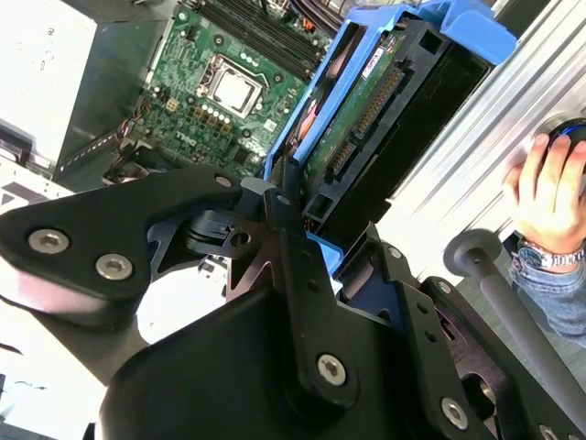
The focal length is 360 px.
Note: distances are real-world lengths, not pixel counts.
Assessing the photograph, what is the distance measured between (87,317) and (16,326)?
0.01m

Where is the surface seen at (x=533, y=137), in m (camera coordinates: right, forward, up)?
(0.299, 0.445, 0.099)

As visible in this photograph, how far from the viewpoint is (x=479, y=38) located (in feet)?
0.33

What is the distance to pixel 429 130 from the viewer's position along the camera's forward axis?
0.12m

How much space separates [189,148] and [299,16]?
0.20m

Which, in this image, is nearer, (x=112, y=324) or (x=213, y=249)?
(x=112, y=324)

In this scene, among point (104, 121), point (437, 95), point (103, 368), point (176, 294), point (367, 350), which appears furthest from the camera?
point (176, 294)

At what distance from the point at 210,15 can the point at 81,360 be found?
39.6cm

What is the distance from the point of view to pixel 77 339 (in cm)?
6.4

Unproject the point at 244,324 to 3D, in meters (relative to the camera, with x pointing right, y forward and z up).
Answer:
(-0.010, 0.075, -0.022)

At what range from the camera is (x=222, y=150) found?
0.45 m

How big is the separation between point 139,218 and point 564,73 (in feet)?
1.65

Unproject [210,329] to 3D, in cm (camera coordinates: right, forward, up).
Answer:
(-1.6, 7.0, -2.2)

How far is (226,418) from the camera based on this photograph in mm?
57

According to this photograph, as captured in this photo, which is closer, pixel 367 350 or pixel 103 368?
pixel 103 368

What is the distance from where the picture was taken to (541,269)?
521 mm

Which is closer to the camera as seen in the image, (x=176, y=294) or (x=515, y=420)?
(x=515, y=420)

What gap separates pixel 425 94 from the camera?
4.53 inches

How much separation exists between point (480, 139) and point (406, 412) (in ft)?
1.50

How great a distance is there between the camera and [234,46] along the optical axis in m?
0.39

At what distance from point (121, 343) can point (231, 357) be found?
21mm

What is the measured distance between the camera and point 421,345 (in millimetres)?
83

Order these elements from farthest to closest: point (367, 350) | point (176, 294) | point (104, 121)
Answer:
point (176, 294)
point (104, 121)
point (367, 350)
